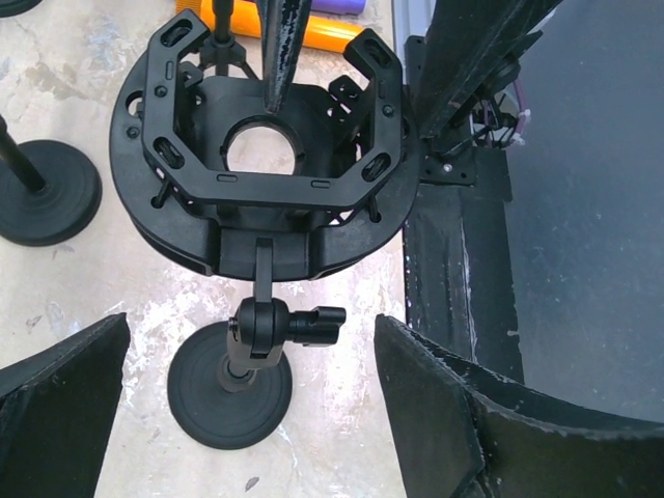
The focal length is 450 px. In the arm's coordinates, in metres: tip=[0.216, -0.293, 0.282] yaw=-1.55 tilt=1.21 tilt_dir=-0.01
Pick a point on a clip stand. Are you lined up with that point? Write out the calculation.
Clip stand: pixel (229, 381)
Spot straight below the gripper: (250, 326)
Offset right in the image ~ -0.009 m
Offset up in the image ~ 0.004 m
Image right, in the arm's axes = (cos(yaw), sin(yaw)) = (cos(-1.55), sin(-1.55)) = (0.021, -1.000)
Image up, in the arm's axes = (-sin(yaw), cos(yaw)) = (1.000, 0.021)
Move = offset right * image right + offset up * image up = -0.009 * (0.021, -1.000) + 0.004 * (1.000, 0.021) = (0.004, 0.009) m
Target = tip + move = (0.216, -0.293) + (0.004, 0.009) = (0.220, -0.284) m
Distance to move = sqrt(0.004**2 + 0.009**2) = 0.010 m
Lined up (within 0.02 m)? 0.010 < 0.02, so yes
